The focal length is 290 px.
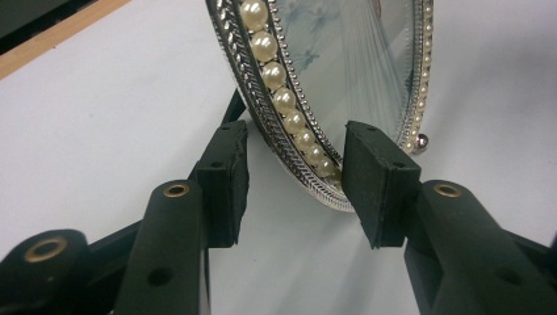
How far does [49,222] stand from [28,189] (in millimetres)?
37

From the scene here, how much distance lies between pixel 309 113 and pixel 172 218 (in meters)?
0.046

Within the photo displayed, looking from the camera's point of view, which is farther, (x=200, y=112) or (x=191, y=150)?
(x=200, y=112)

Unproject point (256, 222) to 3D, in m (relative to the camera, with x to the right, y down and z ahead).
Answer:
(-0.012, 0.036, 0.160)

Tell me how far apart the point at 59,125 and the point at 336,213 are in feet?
0.731

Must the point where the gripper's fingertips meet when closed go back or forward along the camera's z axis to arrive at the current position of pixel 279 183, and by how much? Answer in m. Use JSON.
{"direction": "forward", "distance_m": 0.066}

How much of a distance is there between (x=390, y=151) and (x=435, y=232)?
2.6cm

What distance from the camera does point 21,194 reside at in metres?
0.187

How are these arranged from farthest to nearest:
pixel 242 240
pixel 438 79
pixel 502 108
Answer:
pixel 438 79 > pixel 502 108 > pixel 242 240

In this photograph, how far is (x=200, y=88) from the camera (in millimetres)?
233

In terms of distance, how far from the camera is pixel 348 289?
13.5cm

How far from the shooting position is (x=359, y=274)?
13.8 centimetres

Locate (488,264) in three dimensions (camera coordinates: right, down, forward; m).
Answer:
(0.038, 0.019, 0.051)

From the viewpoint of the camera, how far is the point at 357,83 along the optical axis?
4.36 inches

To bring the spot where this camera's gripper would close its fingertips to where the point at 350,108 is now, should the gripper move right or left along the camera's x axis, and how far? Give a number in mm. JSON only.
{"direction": "right", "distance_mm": 23}

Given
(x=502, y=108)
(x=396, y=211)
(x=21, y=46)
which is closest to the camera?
(x=396, y=211)

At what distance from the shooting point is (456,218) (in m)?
0.062

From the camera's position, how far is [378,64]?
0.120m

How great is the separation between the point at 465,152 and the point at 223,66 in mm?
194

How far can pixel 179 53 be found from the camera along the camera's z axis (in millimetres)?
267

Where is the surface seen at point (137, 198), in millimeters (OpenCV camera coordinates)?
(-88, 26, 176)

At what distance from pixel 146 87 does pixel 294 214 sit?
0.172 m

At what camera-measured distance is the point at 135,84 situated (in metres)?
0.244

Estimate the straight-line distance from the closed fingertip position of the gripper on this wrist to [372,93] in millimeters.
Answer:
43

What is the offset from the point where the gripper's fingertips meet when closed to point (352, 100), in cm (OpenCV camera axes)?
(2.4, -1.7, 0.2)

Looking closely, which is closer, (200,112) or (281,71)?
(281,71)

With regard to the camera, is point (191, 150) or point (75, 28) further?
point (75, 28)
